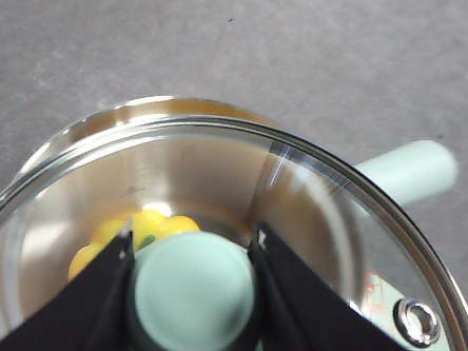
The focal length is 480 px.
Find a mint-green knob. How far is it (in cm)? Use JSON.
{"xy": [191, 311], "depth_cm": 9.7}
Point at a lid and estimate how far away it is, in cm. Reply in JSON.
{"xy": [226, 173], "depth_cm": 17.6}
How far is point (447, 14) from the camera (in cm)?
56.6
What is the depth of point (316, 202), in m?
0.17
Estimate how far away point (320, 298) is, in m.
0.08
